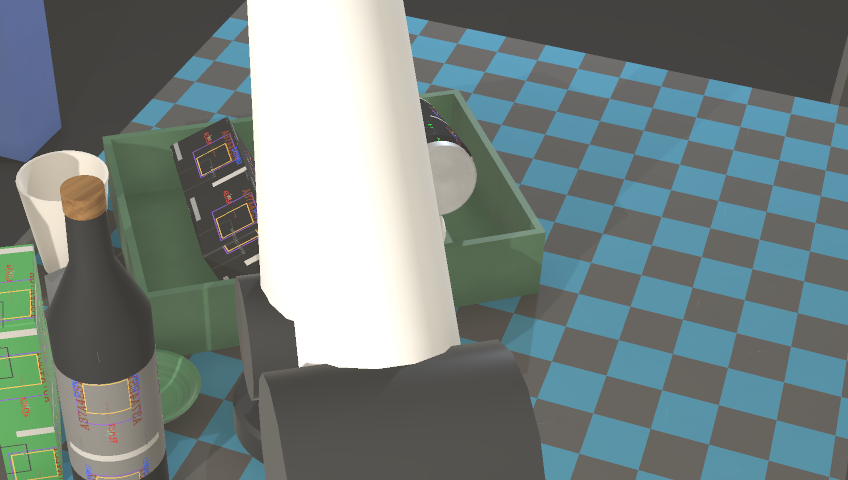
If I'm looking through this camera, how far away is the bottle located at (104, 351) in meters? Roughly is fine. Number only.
1.0

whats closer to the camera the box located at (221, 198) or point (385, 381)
point (385, 381)

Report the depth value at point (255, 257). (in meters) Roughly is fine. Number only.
1.3

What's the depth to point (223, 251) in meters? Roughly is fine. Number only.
1.3

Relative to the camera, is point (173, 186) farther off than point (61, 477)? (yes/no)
yes

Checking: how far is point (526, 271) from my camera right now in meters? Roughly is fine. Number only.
1.3

